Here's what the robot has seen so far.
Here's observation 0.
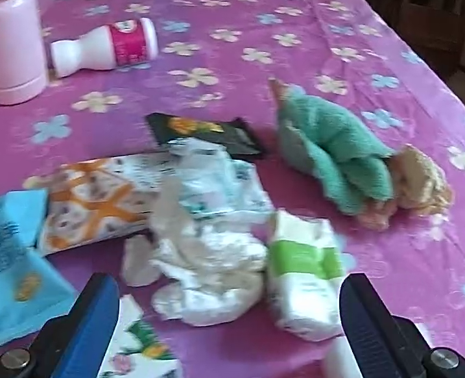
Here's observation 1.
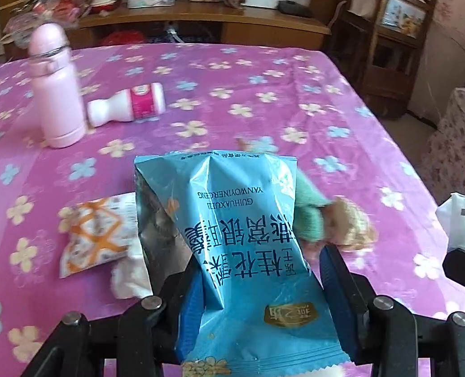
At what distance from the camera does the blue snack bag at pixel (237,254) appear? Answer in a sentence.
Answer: The blue snack bag at pixel (237,254) lies at roughly 11.4 cm from the camera.
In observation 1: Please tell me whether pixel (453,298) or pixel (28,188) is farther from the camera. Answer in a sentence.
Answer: Comparing how far pixel (453,298) and pixel (28,188) are from the camera, the farther is pixel (28,188).
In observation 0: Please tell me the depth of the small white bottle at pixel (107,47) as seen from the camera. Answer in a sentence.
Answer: The small white bottle at pixel (107,47) is at a depth of 37.2 cm.
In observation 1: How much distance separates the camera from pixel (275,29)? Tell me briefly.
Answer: The distance between the lens and pixel (275,29) is 122.3 cm.
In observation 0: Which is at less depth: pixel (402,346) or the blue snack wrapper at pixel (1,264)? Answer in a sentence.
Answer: Comparing how far pixel (402,346) and the blue snack wrapper at pixel (1,264) are from the camera, the nearer is pixel (402,346).
